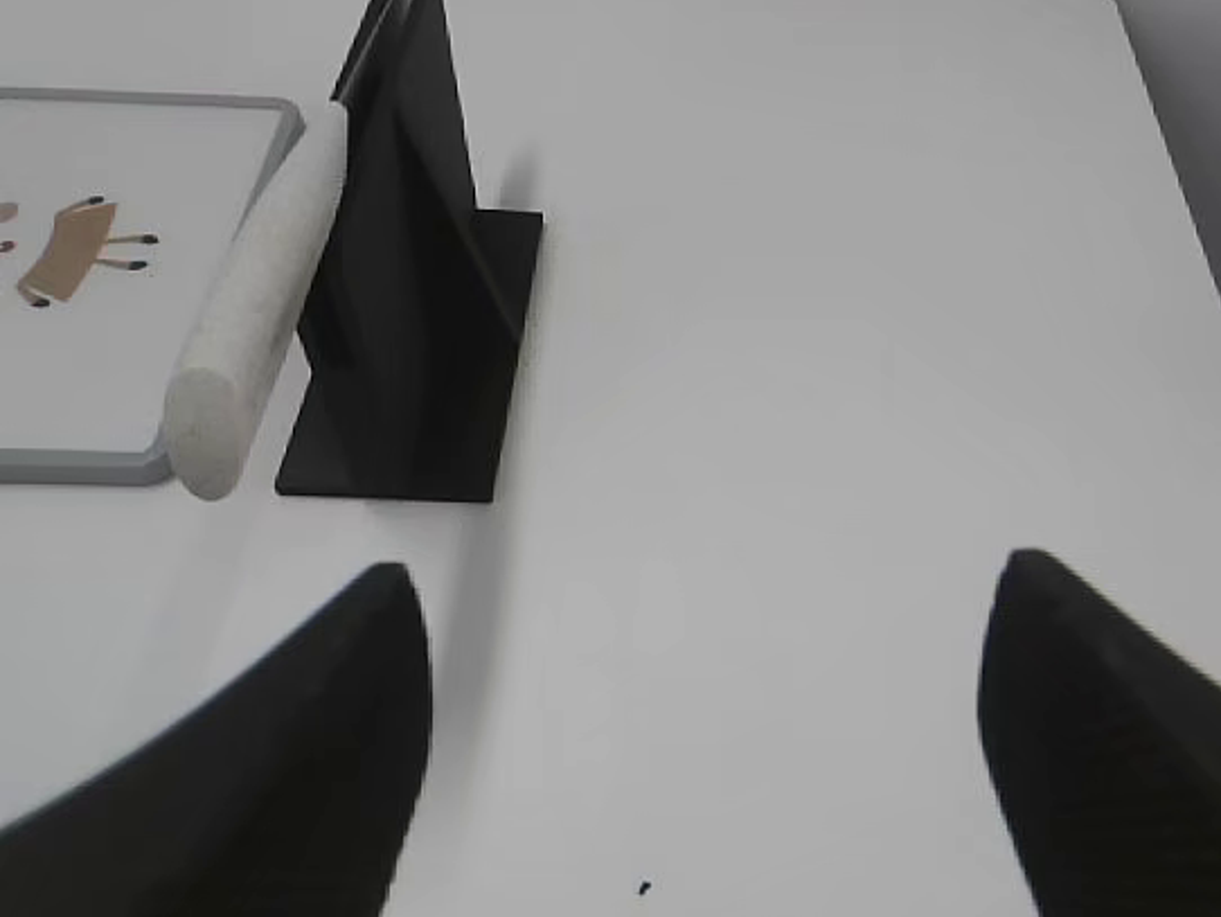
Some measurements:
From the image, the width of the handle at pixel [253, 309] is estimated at 21 millimeters.
